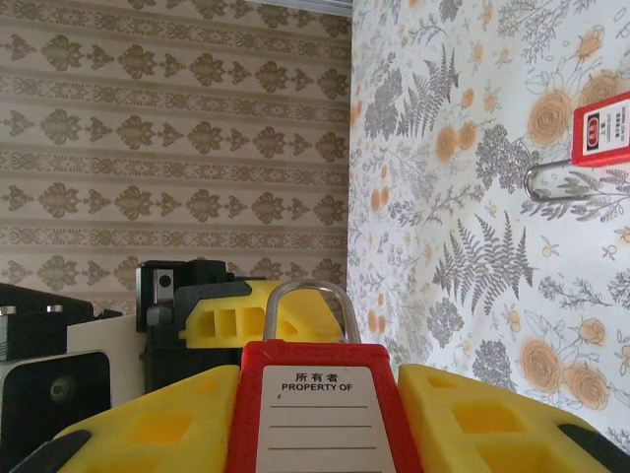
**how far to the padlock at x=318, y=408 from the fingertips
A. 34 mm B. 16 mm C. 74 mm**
B. 16 mm

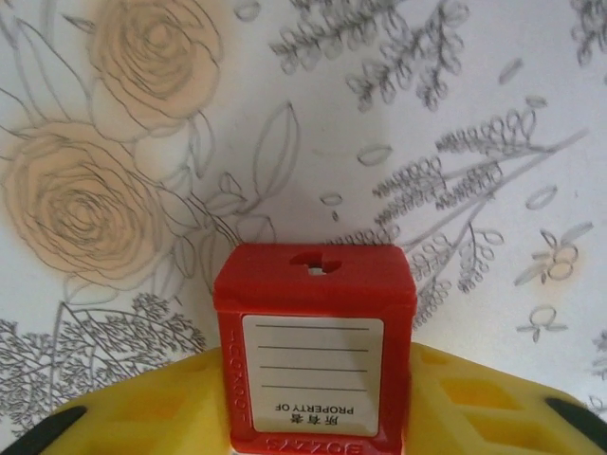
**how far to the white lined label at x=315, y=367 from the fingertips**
18 mm.

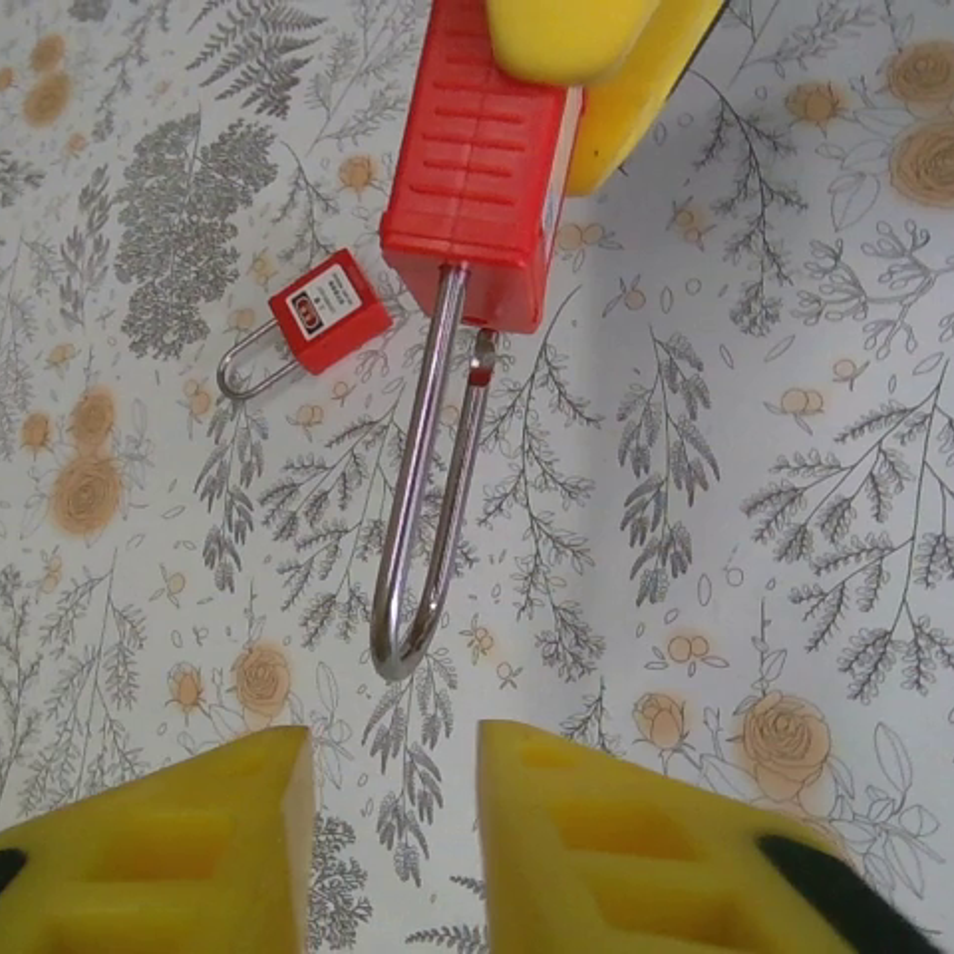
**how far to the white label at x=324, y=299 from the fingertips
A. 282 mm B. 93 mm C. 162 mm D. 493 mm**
A. 282 mm

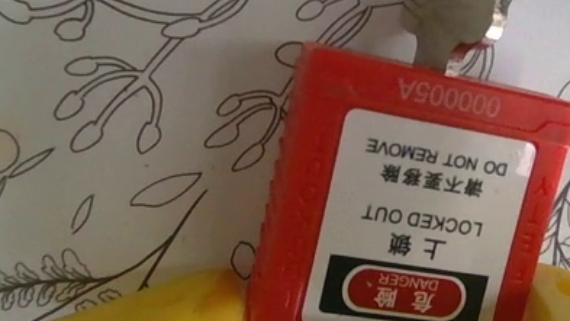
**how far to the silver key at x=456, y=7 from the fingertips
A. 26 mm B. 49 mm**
B. 49 mm

